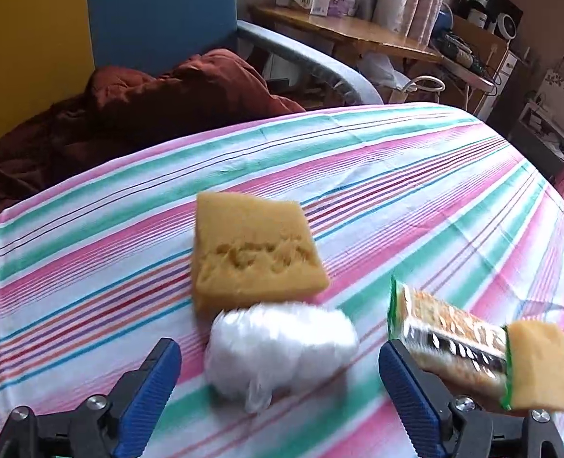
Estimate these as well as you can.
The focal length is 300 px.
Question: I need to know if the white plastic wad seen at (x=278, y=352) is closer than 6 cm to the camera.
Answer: Nope

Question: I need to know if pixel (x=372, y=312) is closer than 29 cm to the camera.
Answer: Yep

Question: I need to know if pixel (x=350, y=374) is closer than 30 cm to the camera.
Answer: Yep

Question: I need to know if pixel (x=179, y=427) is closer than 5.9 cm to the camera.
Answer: Nope

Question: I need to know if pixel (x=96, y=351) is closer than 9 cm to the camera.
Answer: Nope

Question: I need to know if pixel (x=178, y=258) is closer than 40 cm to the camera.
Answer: Yep

